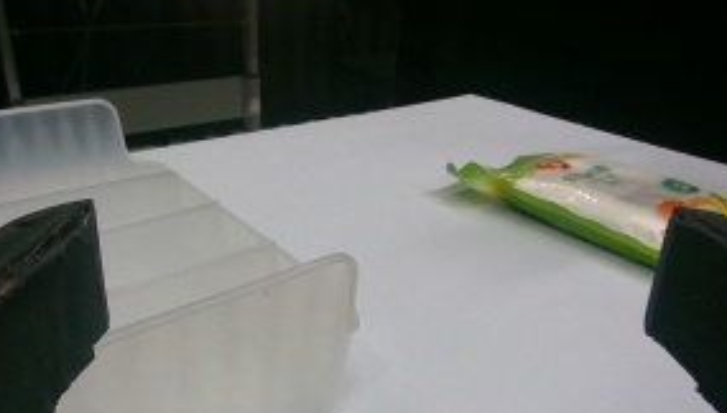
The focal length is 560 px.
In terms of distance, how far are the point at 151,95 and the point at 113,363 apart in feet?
6.026

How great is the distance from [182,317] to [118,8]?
1.920 metres

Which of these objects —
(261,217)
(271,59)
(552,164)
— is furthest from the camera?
(271,59)

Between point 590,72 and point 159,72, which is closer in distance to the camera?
point 590,72

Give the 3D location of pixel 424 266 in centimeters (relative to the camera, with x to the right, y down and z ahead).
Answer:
(3.8, 3.8, 35.8)

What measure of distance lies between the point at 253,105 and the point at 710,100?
4.838 feet

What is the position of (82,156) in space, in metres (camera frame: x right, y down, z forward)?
(-0.170, -0.030, 0.323)

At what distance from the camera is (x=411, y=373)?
10.40 inches

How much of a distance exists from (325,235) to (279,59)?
2245 mm

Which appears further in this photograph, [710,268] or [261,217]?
[261,217]

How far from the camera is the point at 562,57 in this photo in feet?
3.548

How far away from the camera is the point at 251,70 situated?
1934 millimetres

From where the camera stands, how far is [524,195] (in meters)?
0.417

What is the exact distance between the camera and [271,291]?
16.3 cm

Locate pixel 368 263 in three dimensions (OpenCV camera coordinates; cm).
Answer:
(0.3, 3.7, 35.5)

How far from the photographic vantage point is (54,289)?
0.069 metres

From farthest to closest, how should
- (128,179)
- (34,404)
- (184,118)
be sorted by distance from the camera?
(184,118), (128,179), (34,404)

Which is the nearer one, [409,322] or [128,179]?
[128,179]

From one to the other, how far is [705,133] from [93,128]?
0.833m

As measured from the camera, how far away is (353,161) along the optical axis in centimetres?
52.8

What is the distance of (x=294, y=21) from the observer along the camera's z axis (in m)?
2.458

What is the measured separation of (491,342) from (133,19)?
1.872m

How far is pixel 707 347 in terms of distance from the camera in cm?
8.0
